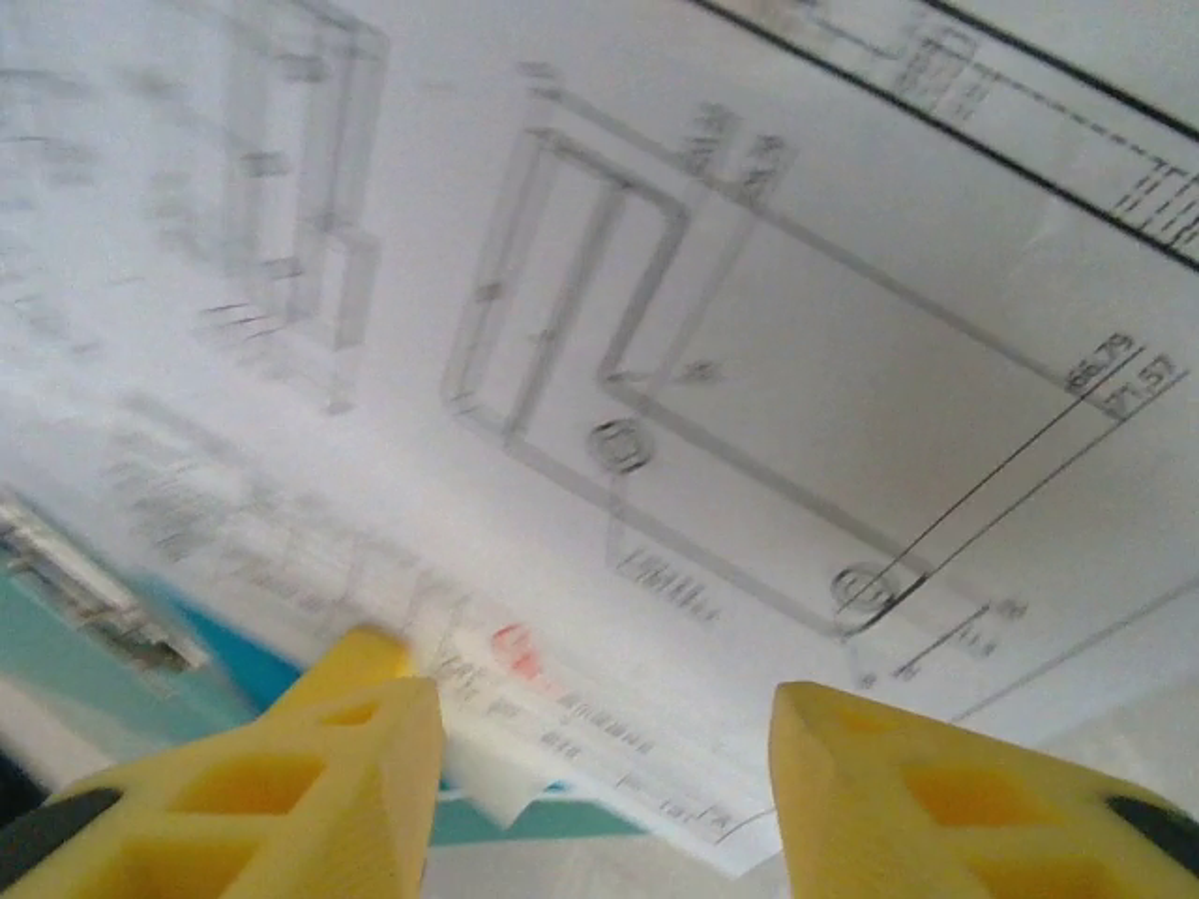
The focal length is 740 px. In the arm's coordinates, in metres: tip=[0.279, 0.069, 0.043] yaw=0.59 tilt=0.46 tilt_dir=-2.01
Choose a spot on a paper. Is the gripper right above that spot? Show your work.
Paper: at (709, 354)
Spot straight below the gripper: (683, 548)
Error right in the picture ≈ 0.001 m
Error up in the picture ≈ 0.035 m
Picture right, in the arm's axes = (cos(yaw), sin(yaw)) = (cos(0.59), sin(0.59)) = (0.831, 0.556)
Picture up, in the arm's axes = (-sin(yaw), cos(yaw)) = (-0.556, 0.831)
Move = error right * picture right + error up * picture up = 0.001 * (0.831, 0.556) + 0.035 * (-0.556, 0.831) = (-0.019, 0.030) m
New position = tip + move = (0.279, 0.069) + (-0.019, 0.030) = (0.260, 0.099) m
Length of the move = sqrt((-0.019)^2 + 0.030^2) = 0.036 m
Lined up (within 0.02 m)? 0.036 >= 0.02, so no
